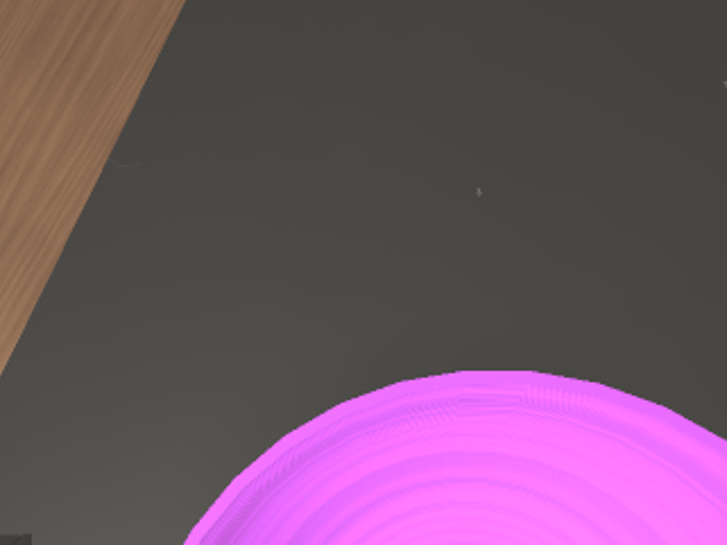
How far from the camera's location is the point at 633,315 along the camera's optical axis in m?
0.226

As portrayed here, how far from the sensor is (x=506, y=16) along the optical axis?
0.238 m

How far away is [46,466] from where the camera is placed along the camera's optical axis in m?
0.210

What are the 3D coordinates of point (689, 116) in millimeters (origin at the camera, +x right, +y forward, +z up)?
(107, 236, 52)

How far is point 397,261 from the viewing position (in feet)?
0.737

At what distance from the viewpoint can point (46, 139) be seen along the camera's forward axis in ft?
0.741

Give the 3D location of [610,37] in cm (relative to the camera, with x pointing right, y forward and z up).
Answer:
(8.4, 23.9, 8.1)

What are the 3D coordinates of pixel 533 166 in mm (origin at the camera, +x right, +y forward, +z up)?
(56, 231, 36)

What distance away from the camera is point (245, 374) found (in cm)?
21.7

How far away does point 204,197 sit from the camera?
224 millimetres

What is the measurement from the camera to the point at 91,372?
21.4cm

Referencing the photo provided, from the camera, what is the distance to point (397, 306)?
223mm
